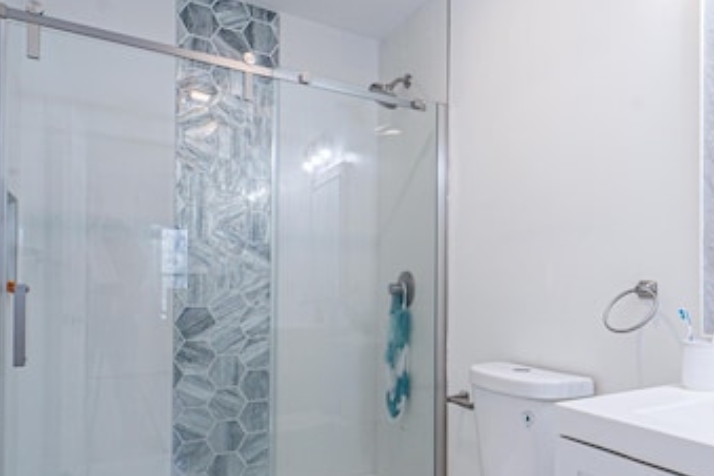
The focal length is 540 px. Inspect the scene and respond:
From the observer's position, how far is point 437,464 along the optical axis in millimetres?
2254

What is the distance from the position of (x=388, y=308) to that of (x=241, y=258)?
0.67 meters

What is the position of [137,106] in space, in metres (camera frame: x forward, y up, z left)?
(2.50, 0.51, 0.83)

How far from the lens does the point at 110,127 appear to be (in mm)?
2440

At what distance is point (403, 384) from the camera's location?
2.42 meters

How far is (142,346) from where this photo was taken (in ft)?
7.95

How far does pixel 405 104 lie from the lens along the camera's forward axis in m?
2.44

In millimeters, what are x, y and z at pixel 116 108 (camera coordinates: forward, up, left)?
(2442, 485, 887)

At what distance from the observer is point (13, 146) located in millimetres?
2142

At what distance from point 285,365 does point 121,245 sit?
2.57ft

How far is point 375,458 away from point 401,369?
42cm

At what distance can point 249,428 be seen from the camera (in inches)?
94.7

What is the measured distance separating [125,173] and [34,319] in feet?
2.11

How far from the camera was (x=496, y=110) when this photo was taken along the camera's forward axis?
201 cm

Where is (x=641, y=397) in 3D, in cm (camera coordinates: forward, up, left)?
(102, -34, -61)

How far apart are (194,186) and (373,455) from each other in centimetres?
142

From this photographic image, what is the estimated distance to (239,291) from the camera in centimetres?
250

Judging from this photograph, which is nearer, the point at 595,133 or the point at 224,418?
the point at 595,133

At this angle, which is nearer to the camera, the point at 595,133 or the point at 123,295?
the point at 595,133

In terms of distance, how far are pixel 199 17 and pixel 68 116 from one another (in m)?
0.77
